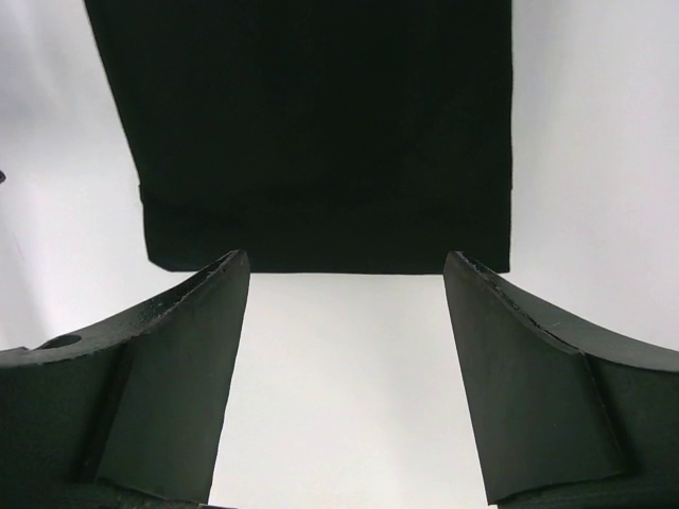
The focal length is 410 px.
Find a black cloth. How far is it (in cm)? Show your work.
Location: (310, 135)
Edge pixels: (127, 136), (509, 136)
Size in pixels = 509 - 127 = 382 px
True size: about 30.3 cm
Depth = focal length * true size / size in pixels = 410 * 30.3 / 382 = 32.5 cm
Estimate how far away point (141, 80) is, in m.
0.324
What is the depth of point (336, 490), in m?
0.393
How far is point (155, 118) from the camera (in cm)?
33.0
